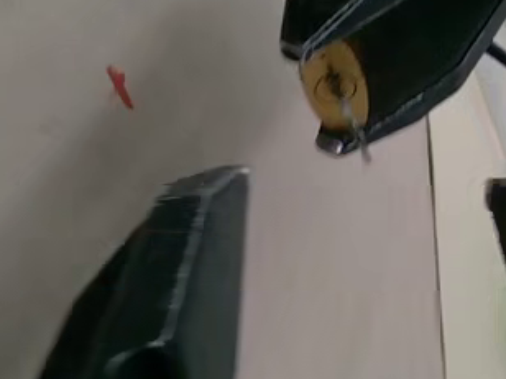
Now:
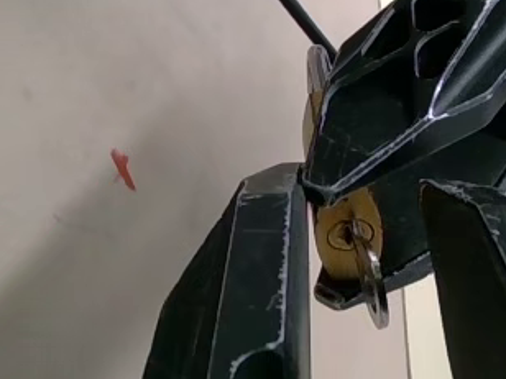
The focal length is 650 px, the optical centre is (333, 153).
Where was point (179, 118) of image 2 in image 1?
[183, 41]
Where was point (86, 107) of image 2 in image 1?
[80, 21]
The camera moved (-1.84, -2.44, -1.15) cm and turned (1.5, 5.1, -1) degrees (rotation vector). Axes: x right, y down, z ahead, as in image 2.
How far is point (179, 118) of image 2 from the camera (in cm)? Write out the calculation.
Same point in image 1: (183, 41)
Lens distortion: small
Without the rotation = (183, 41) rotated by (-1.5, -5.1, 1) degrees = (123, 53)
Parallax in y = 53 - 118 = -65 px
Pixels from centre = 53 - 153 = -100 px
Depth = (focal length * move down - pixels from centre * move ahead) / parallax = (650 * (-2.44) - (-100) * (-1.15)) / (-65) = (-1586 - 115) / (-65) = -1701 / (-65) = 26.2 cm
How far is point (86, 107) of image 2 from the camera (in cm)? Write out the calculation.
Same point in image 1: (80, 21)
Lens distortion: small
Without the rotation = (80, 21) rotated by (-1.5, -5.1, 1) degrees = (15, 29)
Parallax in y = 29 - 107 = -78 px
Pixels from centre = 29 - 153 = -124 px
Depth = (focal length * move down - pixels from centre * move ahead) / parallax = (650 * (-2.44) - (-124) * (-1.15)) / (-78) = (-1586 - 142.6) / (-78) = -1728.6 / (-78) = 22.2 cm
